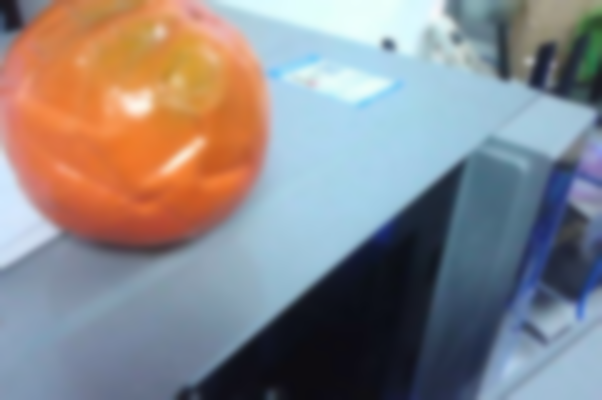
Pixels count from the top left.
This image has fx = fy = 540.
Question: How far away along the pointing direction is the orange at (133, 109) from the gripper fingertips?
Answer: 0.060m

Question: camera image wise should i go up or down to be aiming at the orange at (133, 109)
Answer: Up

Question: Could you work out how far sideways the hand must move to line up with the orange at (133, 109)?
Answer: 0.028m left

